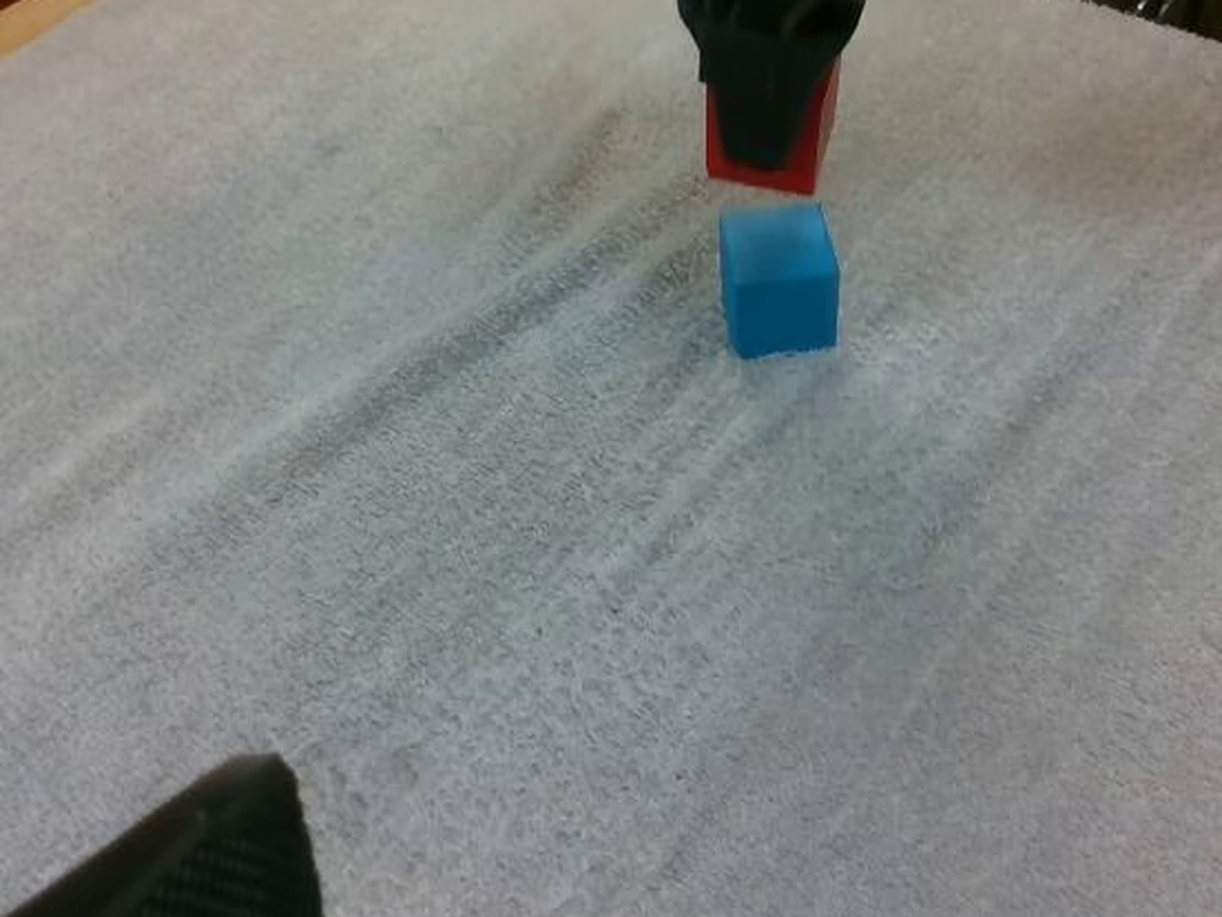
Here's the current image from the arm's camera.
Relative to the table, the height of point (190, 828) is 10 inches.
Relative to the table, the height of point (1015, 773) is 0 inches.
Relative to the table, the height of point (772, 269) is 1 inch.
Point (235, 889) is 10 inches above the table.
